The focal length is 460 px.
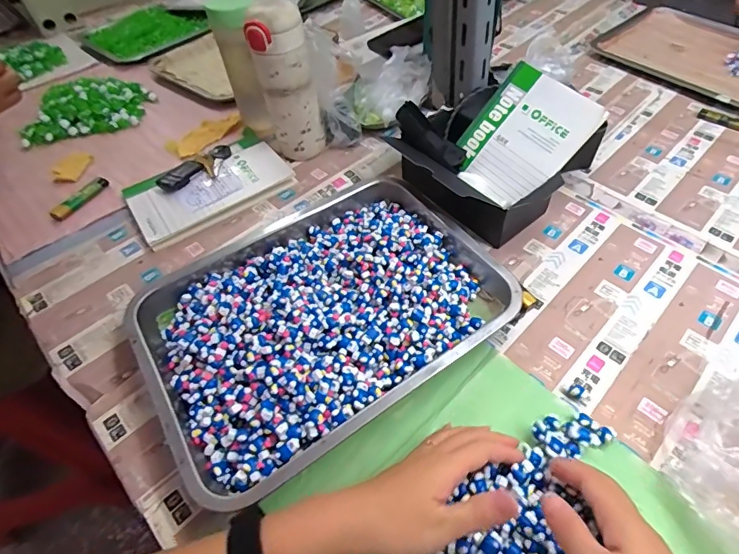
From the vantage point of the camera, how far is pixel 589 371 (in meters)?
0.449

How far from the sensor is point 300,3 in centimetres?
103.0

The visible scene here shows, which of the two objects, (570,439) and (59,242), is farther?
(59,242)

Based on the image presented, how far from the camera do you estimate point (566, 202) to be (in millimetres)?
592

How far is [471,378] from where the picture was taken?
0.453 meters

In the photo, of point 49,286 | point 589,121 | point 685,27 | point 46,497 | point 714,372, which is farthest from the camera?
point 46,497

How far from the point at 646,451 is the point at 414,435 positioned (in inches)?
8.02

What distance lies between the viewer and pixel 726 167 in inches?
23.92

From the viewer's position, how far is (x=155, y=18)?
1.066 meters

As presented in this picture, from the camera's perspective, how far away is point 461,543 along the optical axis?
0.353 meters

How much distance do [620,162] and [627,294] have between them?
24.1cm

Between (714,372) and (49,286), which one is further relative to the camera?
(49,286)

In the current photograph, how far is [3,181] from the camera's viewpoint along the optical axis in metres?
0.769

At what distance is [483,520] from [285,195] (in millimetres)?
455

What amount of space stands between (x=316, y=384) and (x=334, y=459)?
0.214ft

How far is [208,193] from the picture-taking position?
0.620m

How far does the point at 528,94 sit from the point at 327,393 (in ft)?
1.432

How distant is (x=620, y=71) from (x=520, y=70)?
354mm

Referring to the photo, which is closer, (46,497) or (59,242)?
(59,242)

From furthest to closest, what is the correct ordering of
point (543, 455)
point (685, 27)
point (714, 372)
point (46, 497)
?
1. point (46, 497)
2. point (685, 27)
3. point (714, 372)
4. point (543, 455)

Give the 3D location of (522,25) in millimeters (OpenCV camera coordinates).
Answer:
(310, -508, 877)

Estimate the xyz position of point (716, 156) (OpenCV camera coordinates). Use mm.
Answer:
(505, -175, 625)

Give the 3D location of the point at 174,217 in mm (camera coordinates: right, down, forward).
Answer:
(-251, -78, 606)
